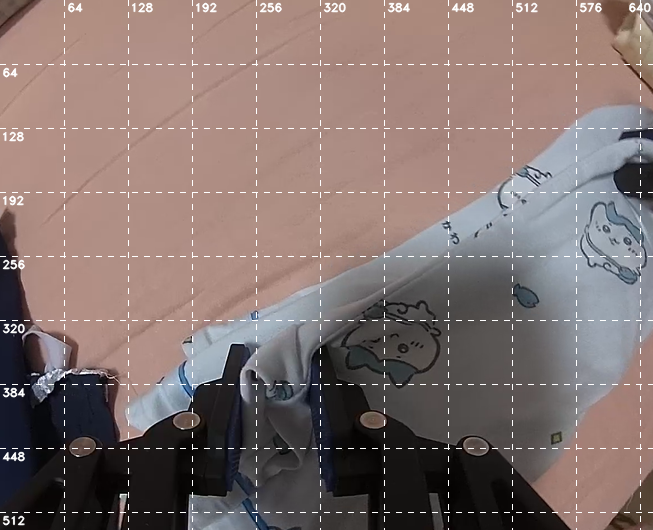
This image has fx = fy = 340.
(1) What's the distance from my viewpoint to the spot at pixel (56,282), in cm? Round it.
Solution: 16
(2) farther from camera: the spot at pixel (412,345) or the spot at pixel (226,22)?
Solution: spot at pixel (226,22)
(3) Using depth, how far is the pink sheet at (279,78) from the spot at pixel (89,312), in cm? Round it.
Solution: 17
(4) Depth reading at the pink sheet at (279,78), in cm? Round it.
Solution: 18
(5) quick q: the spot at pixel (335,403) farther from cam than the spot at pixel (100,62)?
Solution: No.
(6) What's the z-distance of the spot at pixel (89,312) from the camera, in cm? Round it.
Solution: 16
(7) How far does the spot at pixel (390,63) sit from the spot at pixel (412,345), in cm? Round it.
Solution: 16
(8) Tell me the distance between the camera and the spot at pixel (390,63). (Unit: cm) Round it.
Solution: 17
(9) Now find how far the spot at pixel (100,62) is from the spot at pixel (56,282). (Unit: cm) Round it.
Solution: 19
